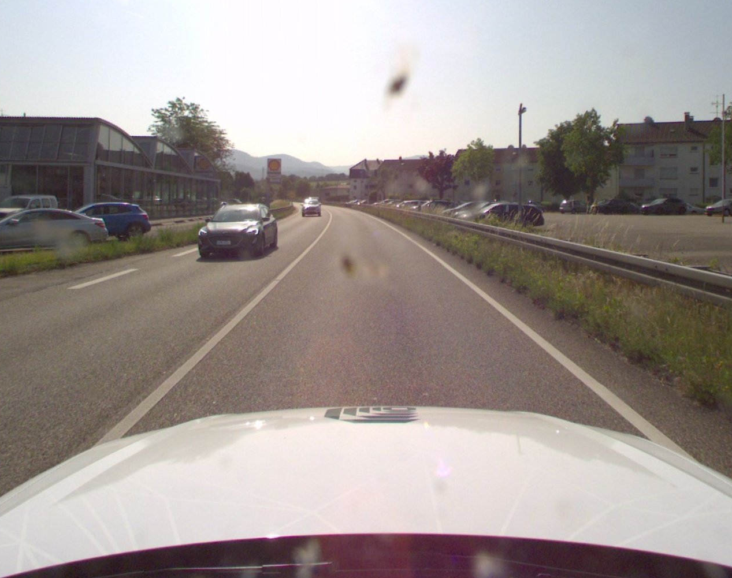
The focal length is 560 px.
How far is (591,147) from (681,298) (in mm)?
62830

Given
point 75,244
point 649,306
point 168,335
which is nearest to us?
point 649,306

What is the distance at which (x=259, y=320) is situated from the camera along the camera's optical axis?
7.47 metres

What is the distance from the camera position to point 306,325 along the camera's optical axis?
7.20 m

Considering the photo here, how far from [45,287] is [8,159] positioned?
29.5 m

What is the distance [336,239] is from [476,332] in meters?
16.2

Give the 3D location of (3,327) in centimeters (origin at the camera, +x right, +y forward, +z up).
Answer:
(-479, 755, -47)

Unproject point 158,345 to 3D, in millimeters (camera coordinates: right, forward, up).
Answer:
(-2297, 6361, -591)

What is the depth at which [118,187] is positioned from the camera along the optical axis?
38664mm

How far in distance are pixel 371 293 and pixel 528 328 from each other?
3.25 meters

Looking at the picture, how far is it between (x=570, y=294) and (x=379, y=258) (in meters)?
7.68

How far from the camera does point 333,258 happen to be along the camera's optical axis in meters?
15.1

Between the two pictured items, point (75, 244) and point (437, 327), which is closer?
point (437, 327)

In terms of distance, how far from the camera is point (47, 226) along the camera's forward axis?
58.2ft

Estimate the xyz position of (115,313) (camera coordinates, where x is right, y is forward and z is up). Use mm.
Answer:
(-3606, 8190, -319)

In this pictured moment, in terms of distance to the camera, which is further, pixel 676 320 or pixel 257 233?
pixel 257 233

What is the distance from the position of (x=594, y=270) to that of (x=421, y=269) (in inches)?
184

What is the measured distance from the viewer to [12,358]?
593cm

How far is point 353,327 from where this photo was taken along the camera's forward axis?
7057 mm

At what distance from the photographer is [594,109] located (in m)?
63.5

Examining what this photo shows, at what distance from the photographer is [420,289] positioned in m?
9.74

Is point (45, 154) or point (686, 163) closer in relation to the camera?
point (45, 154)

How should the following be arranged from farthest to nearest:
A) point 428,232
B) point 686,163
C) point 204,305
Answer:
point 686,163
point 428,232
point 204,305
